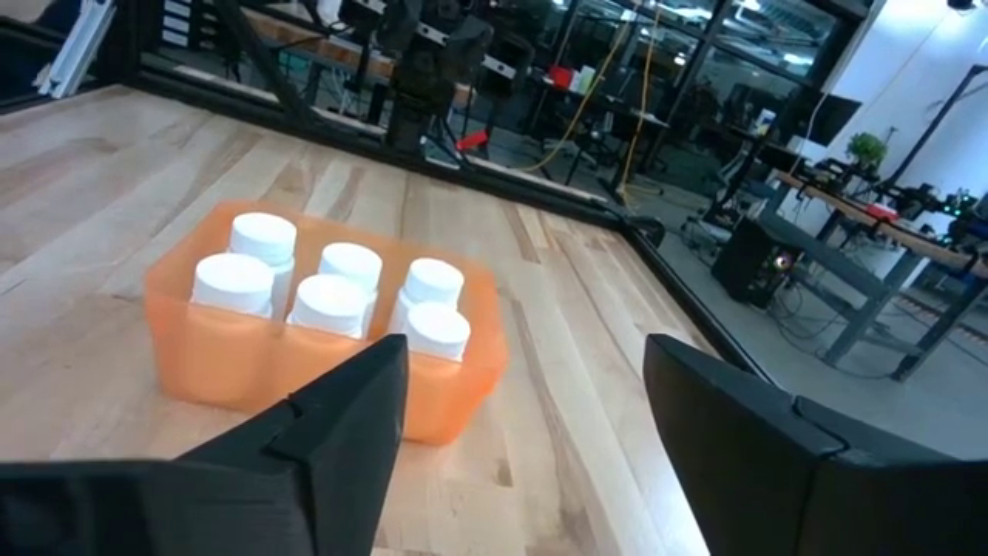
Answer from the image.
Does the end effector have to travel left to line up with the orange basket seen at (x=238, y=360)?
Yes
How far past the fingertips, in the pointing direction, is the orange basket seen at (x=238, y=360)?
Approx. 11.8 centimetres
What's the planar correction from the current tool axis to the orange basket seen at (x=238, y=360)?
Left: 13.2 centimetres / down: 6.8 centimetres
